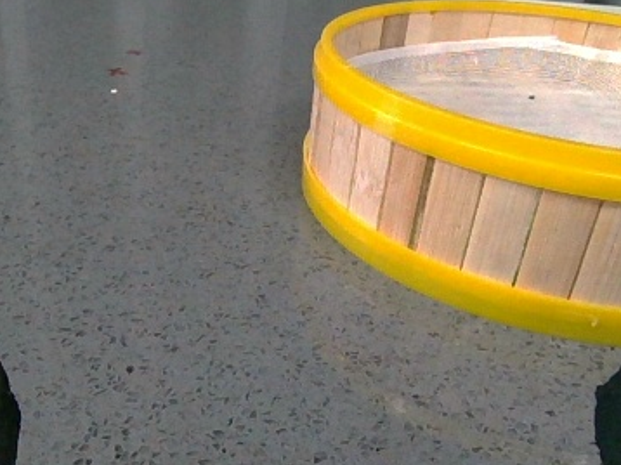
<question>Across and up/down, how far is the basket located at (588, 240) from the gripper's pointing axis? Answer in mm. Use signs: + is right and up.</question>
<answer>(100, -32)</answer>
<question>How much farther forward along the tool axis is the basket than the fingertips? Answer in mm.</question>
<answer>111</answer>
